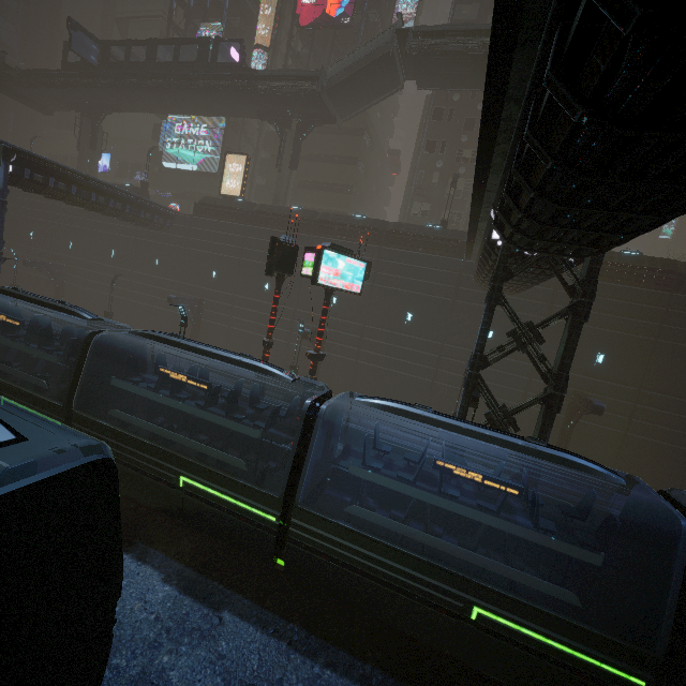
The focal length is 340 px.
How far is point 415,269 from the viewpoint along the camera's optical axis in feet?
81.7

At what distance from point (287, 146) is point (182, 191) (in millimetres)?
22070

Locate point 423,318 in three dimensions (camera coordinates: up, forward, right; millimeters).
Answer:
(1767, 25125, 5928)

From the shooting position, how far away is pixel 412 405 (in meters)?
9.20

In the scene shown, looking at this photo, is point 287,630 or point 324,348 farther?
point 324,348

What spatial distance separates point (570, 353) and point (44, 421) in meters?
17.7

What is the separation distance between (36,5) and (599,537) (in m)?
96.8

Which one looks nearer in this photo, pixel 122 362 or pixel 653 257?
pixel 122 362

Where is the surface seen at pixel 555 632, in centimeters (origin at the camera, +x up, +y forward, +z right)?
(-607, 718, 445)

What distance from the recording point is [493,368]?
23828 millimetres

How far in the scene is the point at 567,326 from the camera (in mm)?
11219

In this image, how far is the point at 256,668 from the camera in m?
7.87

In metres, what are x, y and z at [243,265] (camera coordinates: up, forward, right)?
(6.66, 29.39, -8.50)

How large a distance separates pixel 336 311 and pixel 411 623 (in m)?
21.2

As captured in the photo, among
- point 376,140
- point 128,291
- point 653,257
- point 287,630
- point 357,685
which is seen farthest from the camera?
point 376,140

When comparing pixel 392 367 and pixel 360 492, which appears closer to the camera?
pixel 360 492

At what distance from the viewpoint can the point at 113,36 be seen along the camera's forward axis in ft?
170

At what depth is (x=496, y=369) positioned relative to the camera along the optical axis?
23.8m

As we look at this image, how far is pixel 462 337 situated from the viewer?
24.3 m

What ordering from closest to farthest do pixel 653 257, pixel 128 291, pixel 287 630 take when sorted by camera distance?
pixel 287 630
pixel 653 257
pixel 128 291

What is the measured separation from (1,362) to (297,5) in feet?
143

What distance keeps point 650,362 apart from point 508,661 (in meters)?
21.1

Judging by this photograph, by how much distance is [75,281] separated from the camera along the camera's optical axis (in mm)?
35844
